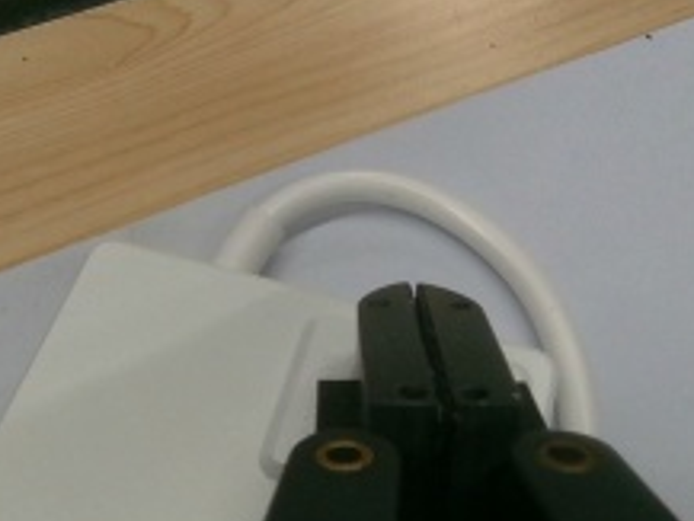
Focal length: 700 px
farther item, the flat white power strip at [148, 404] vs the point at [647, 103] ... The point at [647, 103]
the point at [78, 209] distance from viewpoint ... 19 cm
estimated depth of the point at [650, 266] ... 16 cm
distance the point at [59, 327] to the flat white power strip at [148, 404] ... 2 cm
